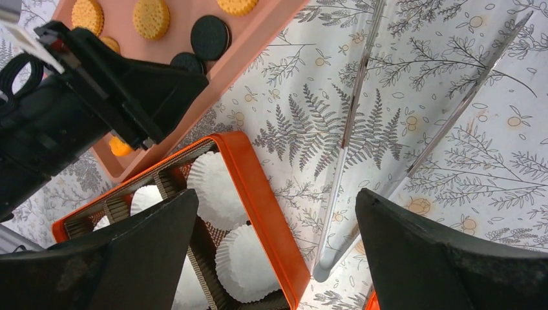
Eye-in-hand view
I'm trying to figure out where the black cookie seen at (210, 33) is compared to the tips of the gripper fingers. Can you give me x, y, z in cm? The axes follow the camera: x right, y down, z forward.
-6.9, -14.9, 14.2
